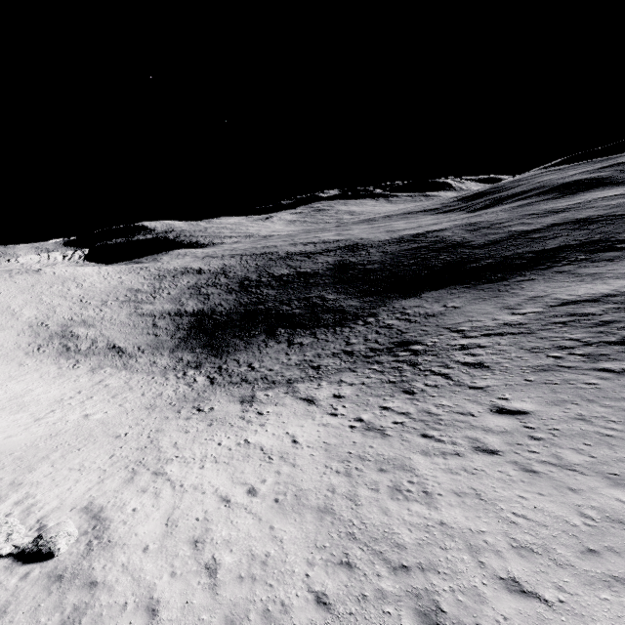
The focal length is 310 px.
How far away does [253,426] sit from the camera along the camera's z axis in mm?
19281

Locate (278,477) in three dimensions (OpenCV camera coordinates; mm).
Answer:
(-1370, 6693, 12711)

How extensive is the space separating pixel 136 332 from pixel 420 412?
50.6 metres

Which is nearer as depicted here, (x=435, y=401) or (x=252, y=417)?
(x=435, y=401)

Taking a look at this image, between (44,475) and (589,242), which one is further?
(589,242)

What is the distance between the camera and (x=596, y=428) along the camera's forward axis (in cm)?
1095

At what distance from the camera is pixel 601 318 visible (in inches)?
790

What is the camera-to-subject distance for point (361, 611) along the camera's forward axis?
261 inches

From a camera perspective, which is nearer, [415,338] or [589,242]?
[415,338]

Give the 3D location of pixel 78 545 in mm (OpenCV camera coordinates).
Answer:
(-7601, 7570, 10156)

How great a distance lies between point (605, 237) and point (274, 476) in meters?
45.8

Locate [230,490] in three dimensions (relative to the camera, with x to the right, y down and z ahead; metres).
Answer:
(-3.21, 7.03, 12.32)

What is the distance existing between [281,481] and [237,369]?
24.1 metres

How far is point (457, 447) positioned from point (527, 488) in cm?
292

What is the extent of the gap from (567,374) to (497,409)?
14.9ft

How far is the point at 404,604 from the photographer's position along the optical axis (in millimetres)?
6625

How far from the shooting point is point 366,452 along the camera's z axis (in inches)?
519

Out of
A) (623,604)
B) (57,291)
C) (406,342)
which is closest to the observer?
(623,604)

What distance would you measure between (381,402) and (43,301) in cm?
6884

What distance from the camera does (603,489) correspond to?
8445mm

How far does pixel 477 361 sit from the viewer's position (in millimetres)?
19688

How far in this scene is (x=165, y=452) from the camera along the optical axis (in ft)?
57.6

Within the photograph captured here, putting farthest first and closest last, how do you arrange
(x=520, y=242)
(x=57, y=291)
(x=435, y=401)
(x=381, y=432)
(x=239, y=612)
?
(x=57, y=291)
(x=520, y=242)
(x=435, y=401)
(x=381, y=432)
(x=239, y=612)
